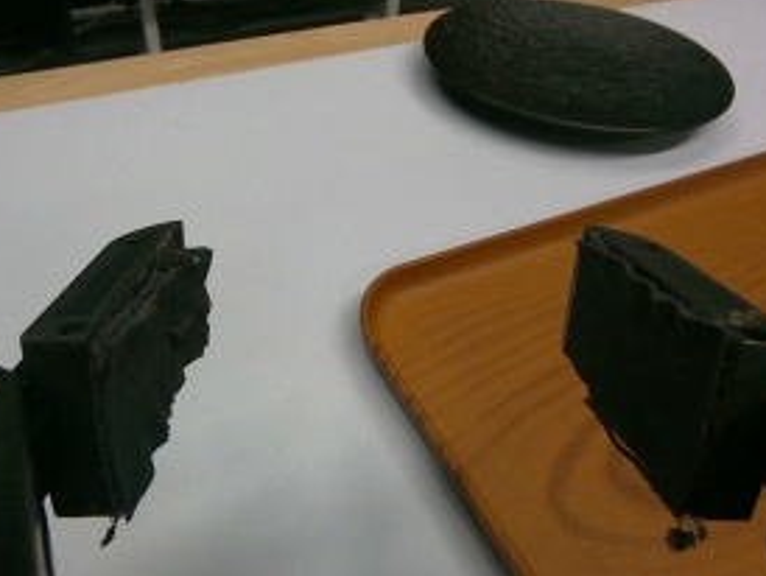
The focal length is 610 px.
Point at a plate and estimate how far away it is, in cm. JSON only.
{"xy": [577, 65], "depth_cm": 44.6}
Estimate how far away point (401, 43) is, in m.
0.53
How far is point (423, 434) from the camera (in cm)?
21.8
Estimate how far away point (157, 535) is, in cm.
19.6
